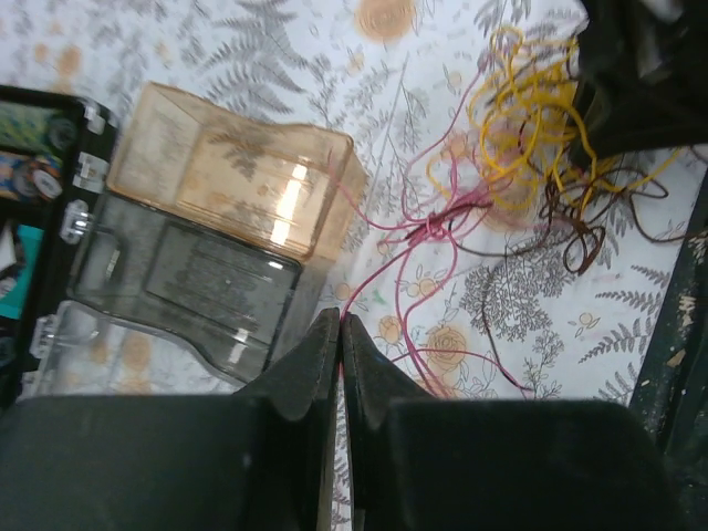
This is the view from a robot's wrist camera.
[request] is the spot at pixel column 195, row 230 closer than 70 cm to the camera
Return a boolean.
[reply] true
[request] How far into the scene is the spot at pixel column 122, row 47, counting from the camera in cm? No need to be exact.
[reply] 39 cm
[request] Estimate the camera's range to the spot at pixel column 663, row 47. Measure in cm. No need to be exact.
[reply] 16 cm
